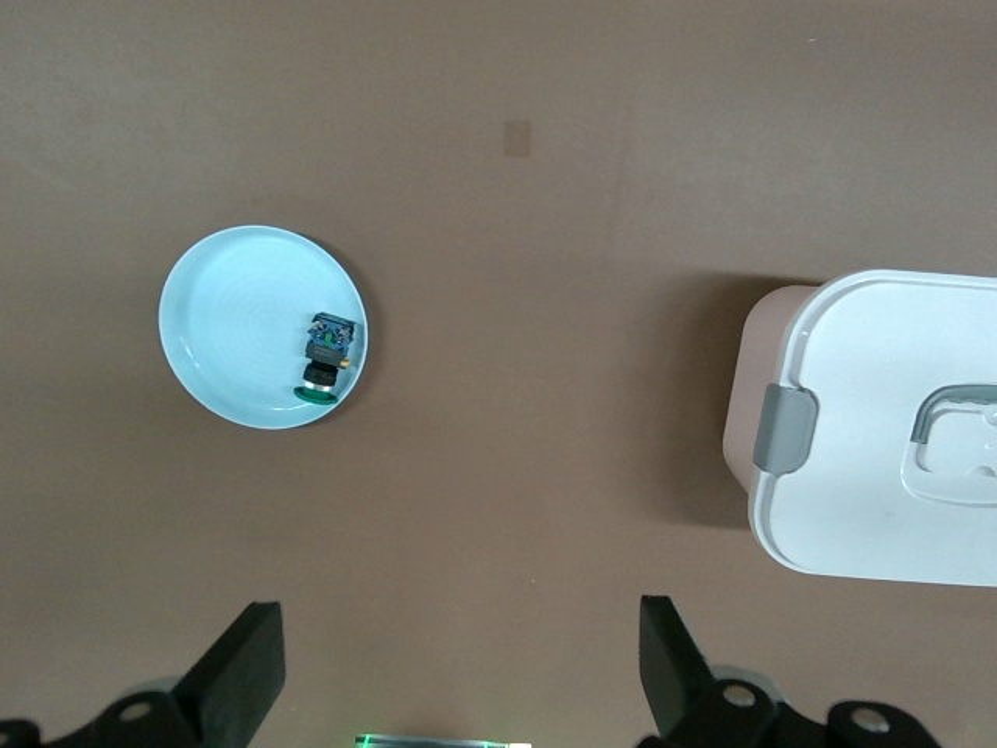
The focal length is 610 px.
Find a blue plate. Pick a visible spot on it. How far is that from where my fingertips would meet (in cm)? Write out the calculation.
Where the fingertips would meet: pixel (465, 608), depth ≈ 16.4 cm
Blue plate: pixel (218, 335), depth ≈ 55.1 cm
Ahead = object depth − fingertip depth = 55.1 − 16.4 = 38.7 cm
Right of the fingertips ≈ -25.0 cm
Down from the fingertips ≈ -10.3 cm
Straight-line distance = √(ahead² + right² + down²) = √(38.7² + (-25.0)² + (-10.3)²) = 47.2 cm
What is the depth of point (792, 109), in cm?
52.5
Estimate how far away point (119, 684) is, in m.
0.640
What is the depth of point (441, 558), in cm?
61.7
